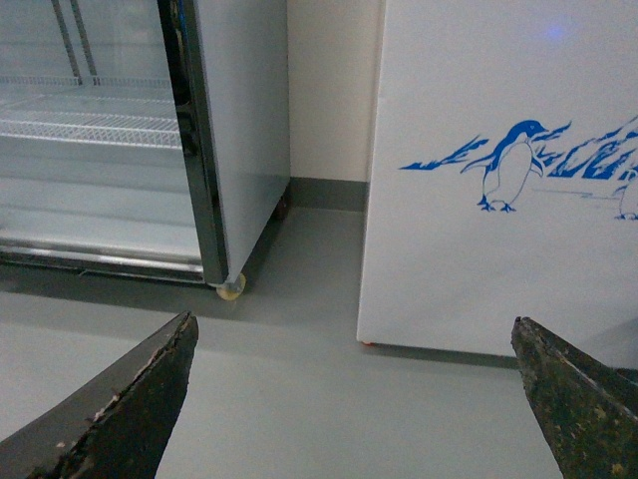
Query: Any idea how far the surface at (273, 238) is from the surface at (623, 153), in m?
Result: 0.811 m.
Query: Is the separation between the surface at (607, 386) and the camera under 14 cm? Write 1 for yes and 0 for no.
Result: 1
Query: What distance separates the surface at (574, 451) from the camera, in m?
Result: 0.078 m.
